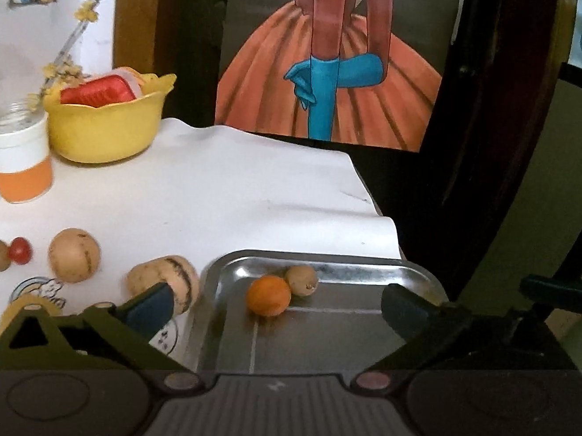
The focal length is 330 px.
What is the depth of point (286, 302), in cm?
23.7
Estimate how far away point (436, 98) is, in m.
0.818
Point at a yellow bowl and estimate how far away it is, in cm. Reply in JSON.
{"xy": [87, 134], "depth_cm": 34.4}
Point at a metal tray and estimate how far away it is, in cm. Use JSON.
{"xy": [336, 329], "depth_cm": 23.8}
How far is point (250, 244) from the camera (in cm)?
31.5
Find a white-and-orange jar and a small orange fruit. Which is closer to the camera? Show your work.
White-and-orange jar: at (15, 128), depth ≈ 25.9 cm
Small orange fruit: at (268, 297), depth ≈ 23.3 cm
Depths: 23.3 < 25.9
Closer: small orange fruit
